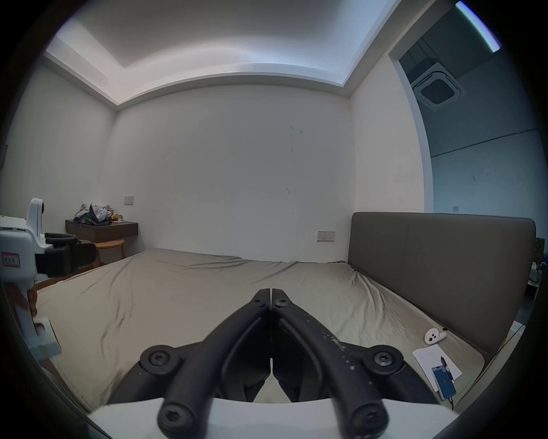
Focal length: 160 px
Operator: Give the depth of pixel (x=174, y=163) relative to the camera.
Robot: 139 centimetres.
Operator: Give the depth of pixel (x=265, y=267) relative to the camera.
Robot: 128 centimetres.
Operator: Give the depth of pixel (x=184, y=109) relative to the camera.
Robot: 136 centimetres.
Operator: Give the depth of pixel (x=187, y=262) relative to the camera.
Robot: 116 centimetres.
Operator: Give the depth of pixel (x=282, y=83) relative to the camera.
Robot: 136 centimetres.
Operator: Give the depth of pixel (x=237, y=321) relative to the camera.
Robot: 7 centimetres.
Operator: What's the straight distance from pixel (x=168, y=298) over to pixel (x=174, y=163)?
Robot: 132 centimetres.
